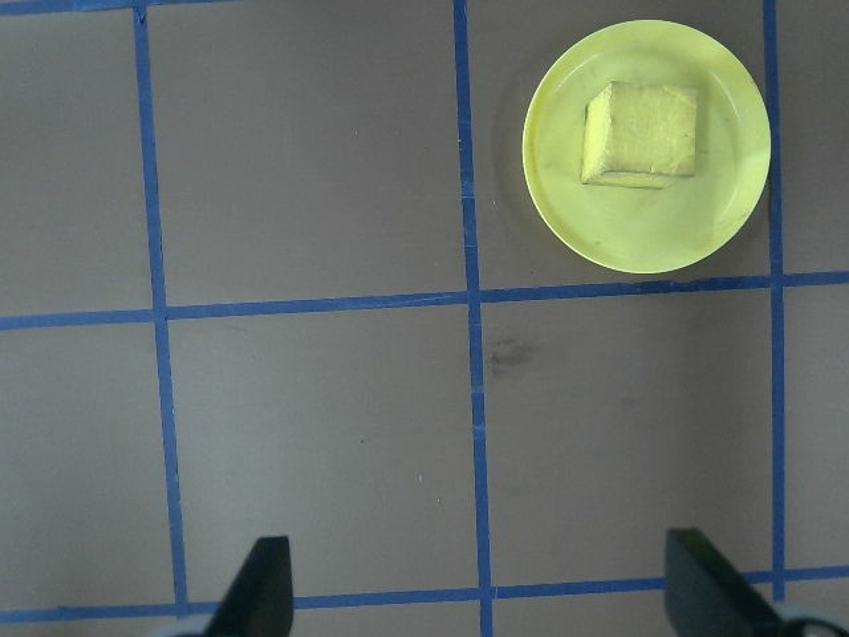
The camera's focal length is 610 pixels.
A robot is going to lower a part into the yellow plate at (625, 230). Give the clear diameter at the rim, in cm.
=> 17.4 cm
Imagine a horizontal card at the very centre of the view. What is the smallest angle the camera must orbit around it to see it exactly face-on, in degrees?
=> 4 degrees
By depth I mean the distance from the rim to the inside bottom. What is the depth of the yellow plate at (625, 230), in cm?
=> 1.5 cm
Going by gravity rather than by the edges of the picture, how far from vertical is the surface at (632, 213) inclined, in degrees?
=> 88 degrees
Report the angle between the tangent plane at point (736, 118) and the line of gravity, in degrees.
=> 61 degrees
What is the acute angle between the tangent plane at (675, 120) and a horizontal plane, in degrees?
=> 2 degrees
